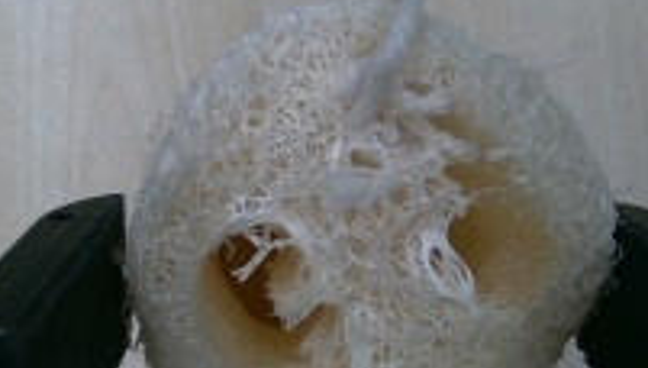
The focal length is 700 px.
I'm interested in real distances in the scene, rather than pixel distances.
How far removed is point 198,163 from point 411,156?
0.86 inches

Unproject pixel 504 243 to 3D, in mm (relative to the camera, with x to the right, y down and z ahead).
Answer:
(20, 6, 77)

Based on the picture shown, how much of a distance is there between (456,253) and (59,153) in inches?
4.52

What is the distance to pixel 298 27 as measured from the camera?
2.83 inches

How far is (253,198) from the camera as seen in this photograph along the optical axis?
0.072 meters

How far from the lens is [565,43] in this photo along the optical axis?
0.554 feet

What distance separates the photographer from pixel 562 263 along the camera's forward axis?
0.079 meters

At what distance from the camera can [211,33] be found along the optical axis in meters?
0.165

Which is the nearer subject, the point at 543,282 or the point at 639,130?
the point at 543,282

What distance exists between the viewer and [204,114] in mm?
72

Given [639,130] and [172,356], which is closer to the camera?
[172,356]

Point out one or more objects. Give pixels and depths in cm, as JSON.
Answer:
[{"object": "loofah sponge", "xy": [372, 237], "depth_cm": 7.3}]

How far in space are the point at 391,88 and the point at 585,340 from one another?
0.150 ft

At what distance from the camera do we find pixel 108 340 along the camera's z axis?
0.084 metres

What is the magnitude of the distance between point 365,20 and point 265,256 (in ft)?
0.088

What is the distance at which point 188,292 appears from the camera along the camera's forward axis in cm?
7.5

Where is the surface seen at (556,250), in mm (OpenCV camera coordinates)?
(25, 7, 78)

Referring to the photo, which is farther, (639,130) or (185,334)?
(639,130)
